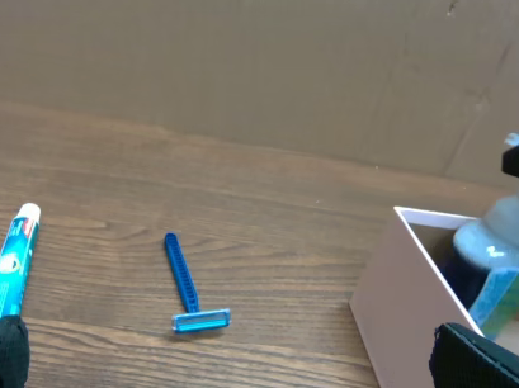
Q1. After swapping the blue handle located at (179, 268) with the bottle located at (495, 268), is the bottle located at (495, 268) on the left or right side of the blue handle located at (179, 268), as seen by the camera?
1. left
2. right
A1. 1

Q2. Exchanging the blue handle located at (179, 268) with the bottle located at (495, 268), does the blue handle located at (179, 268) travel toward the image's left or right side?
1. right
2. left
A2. 1

